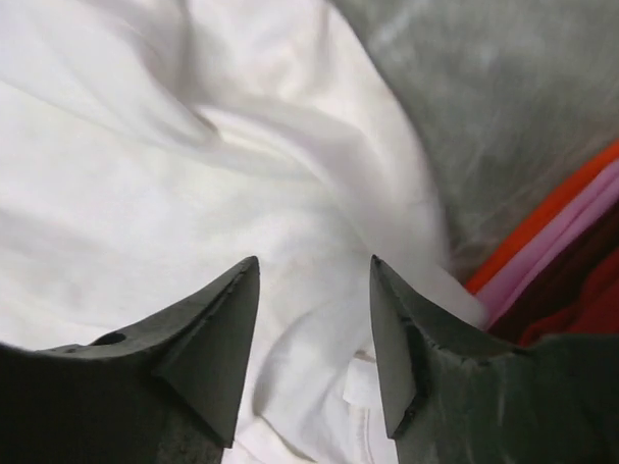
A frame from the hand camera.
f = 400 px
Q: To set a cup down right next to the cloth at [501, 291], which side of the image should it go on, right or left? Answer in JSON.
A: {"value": "right"}
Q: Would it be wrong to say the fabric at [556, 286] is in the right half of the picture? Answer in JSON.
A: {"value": "no"}
